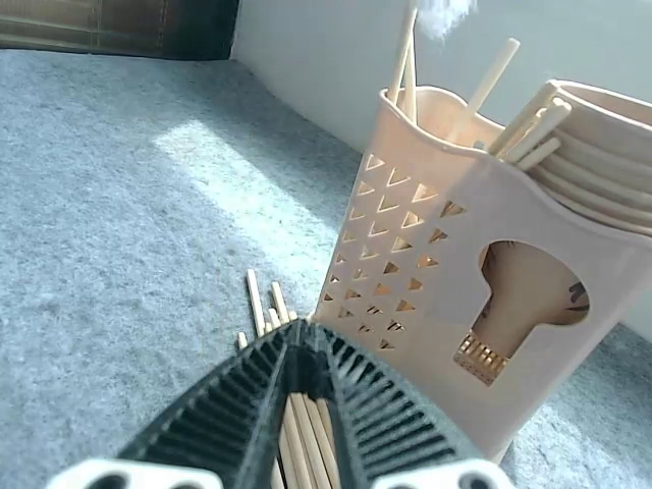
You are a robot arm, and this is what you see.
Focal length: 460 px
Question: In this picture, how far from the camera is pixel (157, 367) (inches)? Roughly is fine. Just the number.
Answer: 10

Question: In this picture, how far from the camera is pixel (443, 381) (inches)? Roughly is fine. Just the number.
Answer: 10

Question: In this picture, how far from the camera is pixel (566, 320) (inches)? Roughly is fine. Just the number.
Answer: 8

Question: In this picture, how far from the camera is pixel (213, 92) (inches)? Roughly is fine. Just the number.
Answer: 24

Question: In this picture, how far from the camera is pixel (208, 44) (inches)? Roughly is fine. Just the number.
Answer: 28

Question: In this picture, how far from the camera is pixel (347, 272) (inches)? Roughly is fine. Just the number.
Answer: 10

